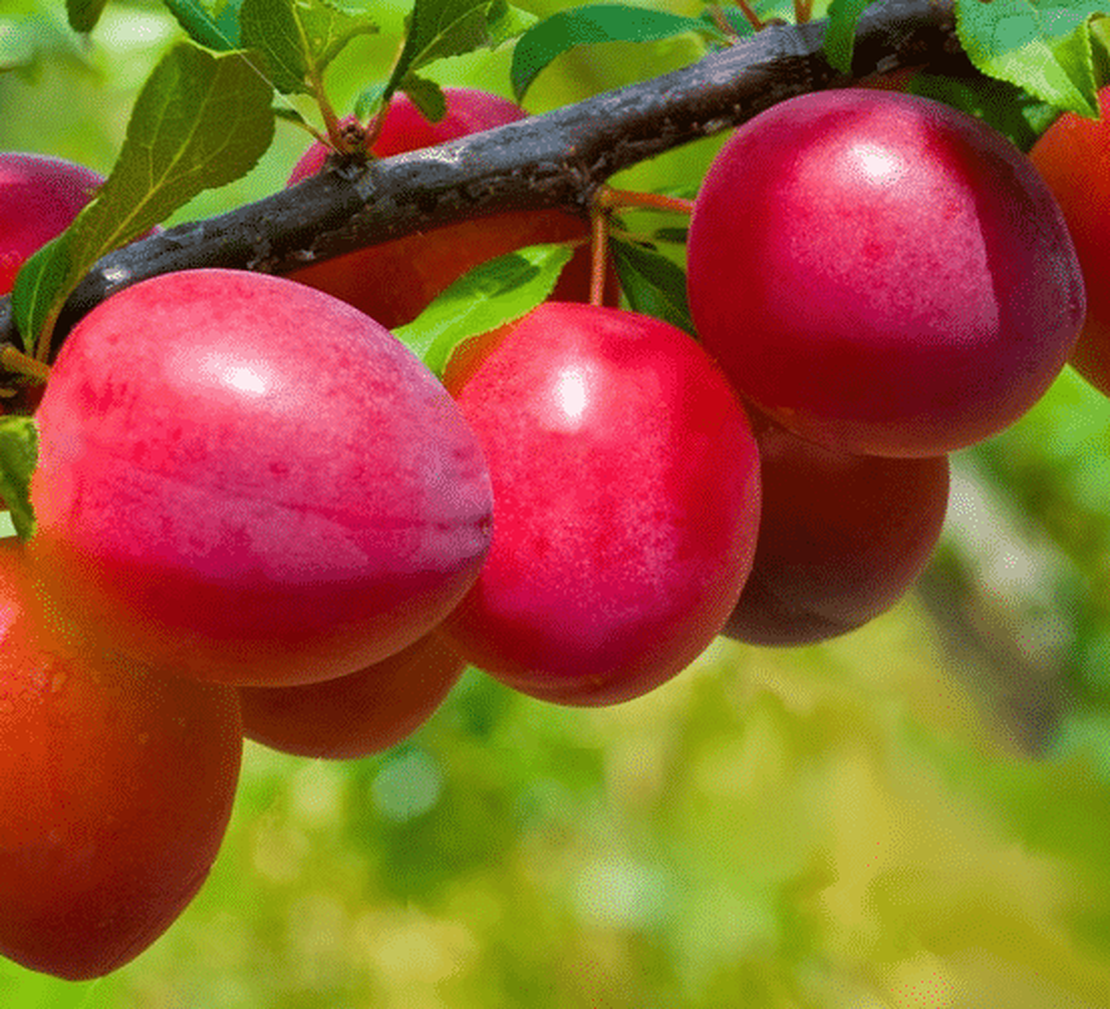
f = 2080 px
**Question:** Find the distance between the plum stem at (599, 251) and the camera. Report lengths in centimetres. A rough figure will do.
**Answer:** 26 cm

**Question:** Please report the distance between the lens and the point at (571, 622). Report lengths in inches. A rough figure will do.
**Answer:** 9 in

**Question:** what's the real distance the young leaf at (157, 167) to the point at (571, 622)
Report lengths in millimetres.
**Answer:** 67 mm

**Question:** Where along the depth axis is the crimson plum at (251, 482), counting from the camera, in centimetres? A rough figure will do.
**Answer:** 20 cm

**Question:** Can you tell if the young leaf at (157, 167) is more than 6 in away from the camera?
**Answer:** yep

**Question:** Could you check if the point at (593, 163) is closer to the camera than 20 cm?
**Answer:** nope

